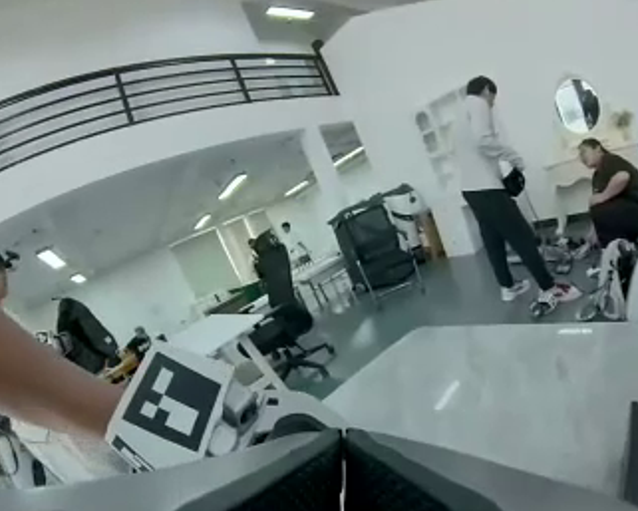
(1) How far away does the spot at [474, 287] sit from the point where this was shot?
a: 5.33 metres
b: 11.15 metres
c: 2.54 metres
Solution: c
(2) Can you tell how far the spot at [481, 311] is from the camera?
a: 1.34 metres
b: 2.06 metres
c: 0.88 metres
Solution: b
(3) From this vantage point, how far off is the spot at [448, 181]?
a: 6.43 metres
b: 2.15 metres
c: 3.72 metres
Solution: c
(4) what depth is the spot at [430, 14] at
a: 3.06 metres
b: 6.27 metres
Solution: a
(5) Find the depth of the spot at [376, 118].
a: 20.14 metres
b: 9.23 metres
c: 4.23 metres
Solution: c
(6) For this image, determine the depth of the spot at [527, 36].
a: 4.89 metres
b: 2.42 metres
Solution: b
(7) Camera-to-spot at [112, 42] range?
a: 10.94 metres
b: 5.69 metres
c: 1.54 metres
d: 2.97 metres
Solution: d
